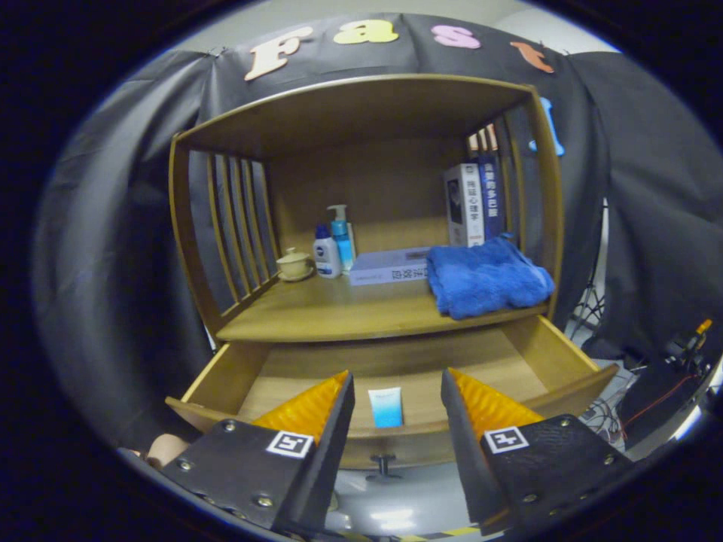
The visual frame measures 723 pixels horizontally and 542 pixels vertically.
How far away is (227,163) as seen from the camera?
16.71 inches

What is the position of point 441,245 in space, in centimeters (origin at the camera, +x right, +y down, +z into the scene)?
(21.3, -8.2, 63.2)

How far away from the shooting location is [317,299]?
46.3cm

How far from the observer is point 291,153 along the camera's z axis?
22.50 inches

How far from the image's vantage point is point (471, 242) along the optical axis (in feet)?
1.474

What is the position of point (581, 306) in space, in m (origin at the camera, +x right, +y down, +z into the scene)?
(1.308, 0.237, 1.032)

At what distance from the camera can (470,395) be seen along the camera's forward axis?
0.323 feet

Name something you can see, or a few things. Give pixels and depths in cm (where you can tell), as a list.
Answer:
- knob (382, 463)
- countertop (333, 312): 39.8 cm

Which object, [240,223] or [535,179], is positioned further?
[535,179]

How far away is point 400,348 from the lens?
43.5 centimetres

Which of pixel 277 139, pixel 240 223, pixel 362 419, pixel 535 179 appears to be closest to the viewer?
pixel 362 419

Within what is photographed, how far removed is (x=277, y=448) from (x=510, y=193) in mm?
488

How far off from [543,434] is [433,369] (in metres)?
0.341

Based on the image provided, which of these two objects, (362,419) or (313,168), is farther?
(313,168)

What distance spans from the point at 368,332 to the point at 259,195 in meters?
0.510

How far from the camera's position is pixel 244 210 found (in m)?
0.500

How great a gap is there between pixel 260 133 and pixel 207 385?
1.616 feet

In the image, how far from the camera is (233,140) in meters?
0.366
